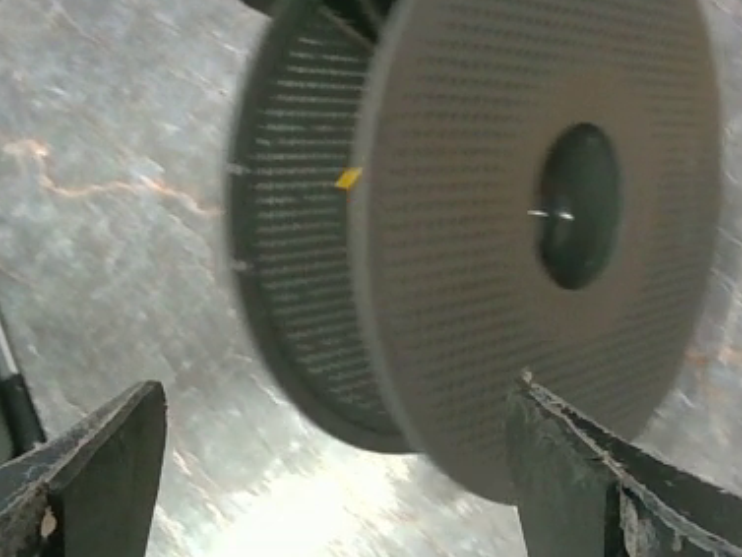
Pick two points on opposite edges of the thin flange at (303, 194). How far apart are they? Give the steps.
Real span ≈ 14.1 cm
Opposite edges: (284, 1), (328, 432)
Apparent span = √((328 − 284)² + (432 − 1)²) = 433 px
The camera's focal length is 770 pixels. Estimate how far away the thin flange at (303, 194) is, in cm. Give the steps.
Depth = focal length × real span ÷ apparent span = 770 × 14.1 ÷ 433 = 25.1 cm
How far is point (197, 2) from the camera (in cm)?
49.9
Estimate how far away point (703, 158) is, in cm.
29.4
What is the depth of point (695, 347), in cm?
34.0
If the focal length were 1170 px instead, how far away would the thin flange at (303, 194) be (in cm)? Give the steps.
Depth = focal length × real span ÷ apparent span = 1170 × 14.1 ÷ 433 = 38.1 cm
